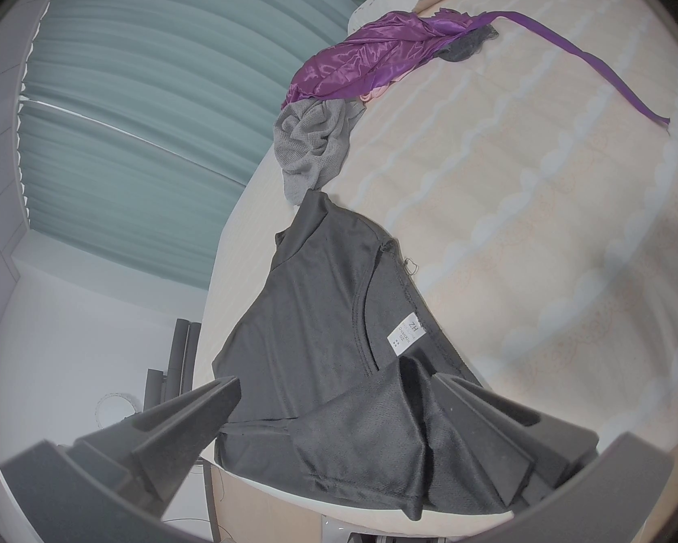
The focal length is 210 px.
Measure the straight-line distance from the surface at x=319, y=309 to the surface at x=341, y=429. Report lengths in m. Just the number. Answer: 0.130
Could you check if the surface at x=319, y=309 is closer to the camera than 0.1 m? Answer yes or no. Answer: no
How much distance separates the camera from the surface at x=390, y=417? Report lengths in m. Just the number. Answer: 0.128
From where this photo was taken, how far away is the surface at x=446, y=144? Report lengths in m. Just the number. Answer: 0.182
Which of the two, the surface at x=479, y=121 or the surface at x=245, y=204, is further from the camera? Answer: surface at x=245, y=204
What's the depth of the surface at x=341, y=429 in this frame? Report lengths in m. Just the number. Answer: 0.154
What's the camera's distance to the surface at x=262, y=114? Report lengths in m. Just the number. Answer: 1.221
